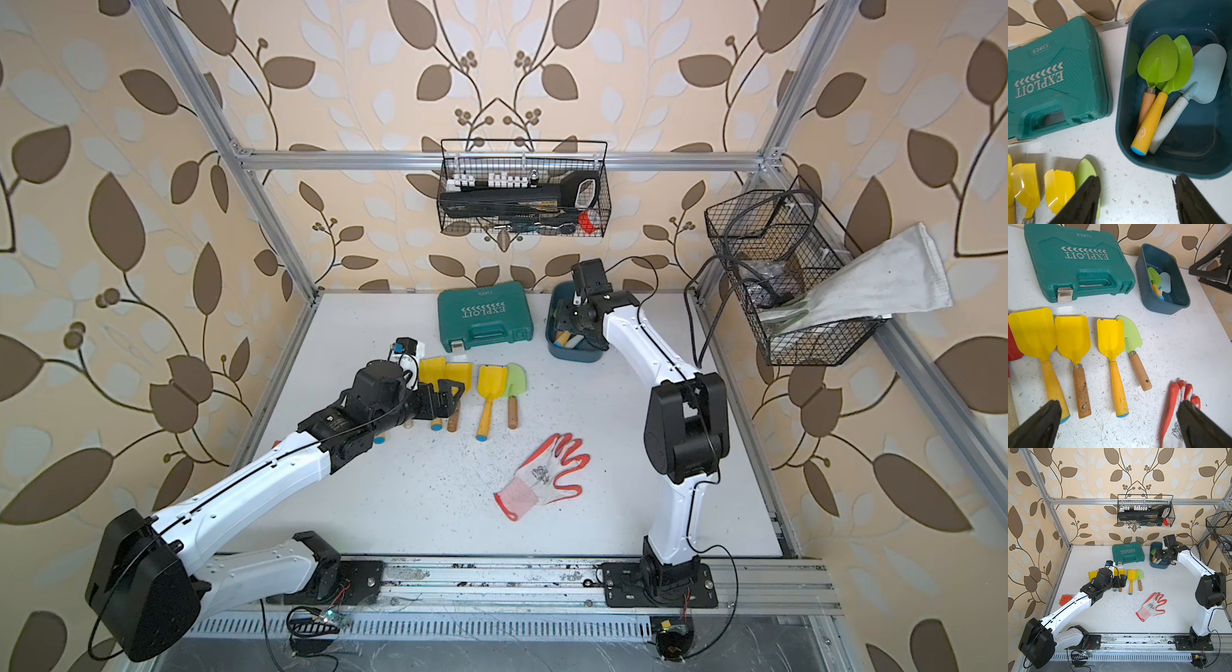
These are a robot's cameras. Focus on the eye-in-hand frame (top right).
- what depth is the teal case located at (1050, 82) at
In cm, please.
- About 26.9 centimeters.
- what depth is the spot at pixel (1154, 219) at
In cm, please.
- About 23.2 centimeters.
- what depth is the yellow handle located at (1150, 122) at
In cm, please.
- About 20.4 centimeters.
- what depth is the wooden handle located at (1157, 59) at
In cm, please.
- About 23.0 centimeters.
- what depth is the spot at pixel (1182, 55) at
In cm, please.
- About 22.6 centimeters.
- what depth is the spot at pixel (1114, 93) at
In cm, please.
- About 28.4 centimeters.
